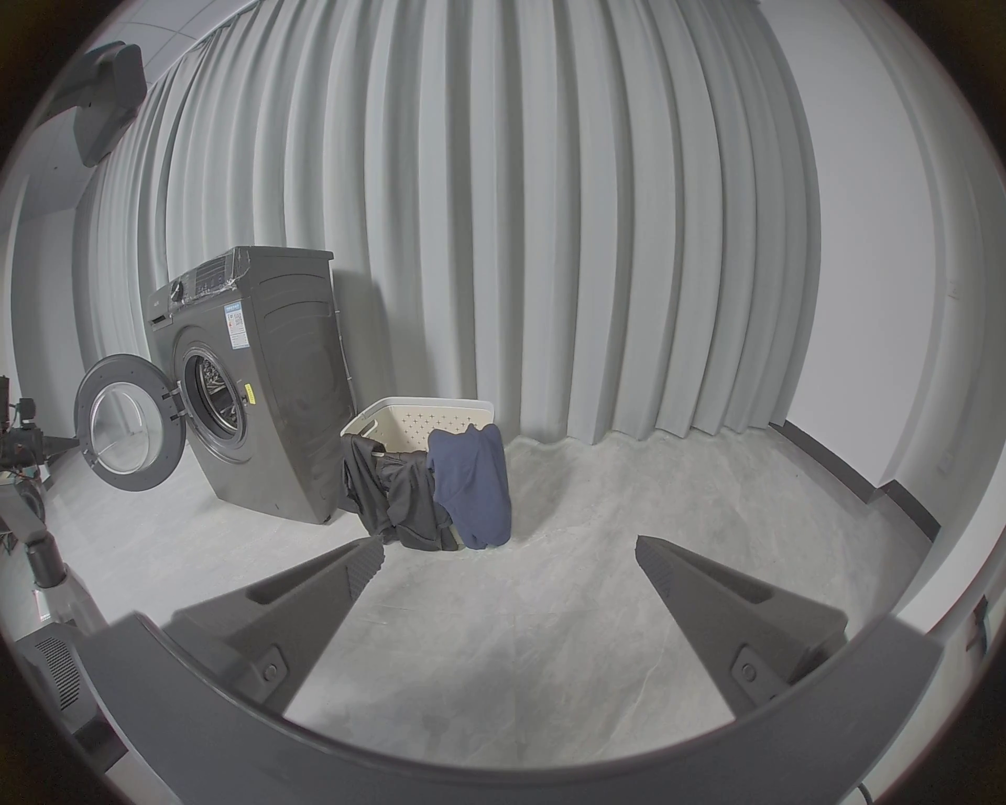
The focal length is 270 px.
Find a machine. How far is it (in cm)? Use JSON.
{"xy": [288, 384], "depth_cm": 63.1}
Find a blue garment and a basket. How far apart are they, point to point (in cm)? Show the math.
Blue garment: at (466, 462), depth ~ 56.0 cm
Basket: at (400, 423), depth ~ 86.1 cm
Gap across the image ~ 26.8 cm
Depth gap = 86.1 - 56.0 = 30.1 cm
Distance = sqrt(gap across the image**2 + depth gap**2) = sqrt(26.8**2 + 30.1**2) = 40.3 cm
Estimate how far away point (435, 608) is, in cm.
54.9
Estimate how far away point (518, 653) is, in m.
0.451
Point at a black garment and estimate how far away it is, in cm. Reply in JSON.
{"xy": [389, 490], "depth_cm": 60.0}
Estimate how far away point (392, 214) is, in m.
0.793
